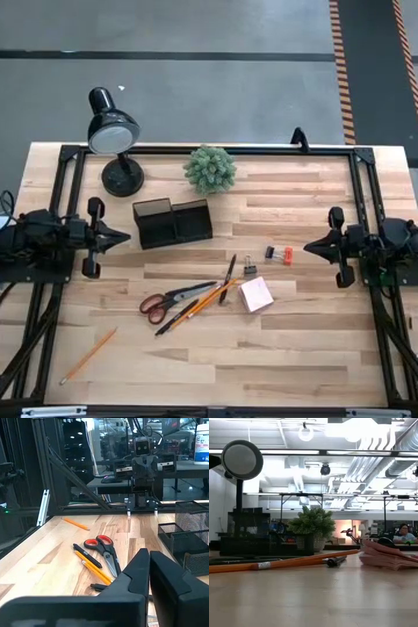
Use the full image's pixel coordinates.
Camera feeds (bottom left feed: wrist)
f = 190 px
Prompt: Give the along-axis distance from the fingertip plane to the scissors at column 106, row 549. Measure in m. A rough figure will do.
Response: 0.33 meters.

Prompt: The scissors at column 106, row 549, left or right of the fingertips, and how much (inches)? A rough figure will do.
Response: Around 3 inches left.

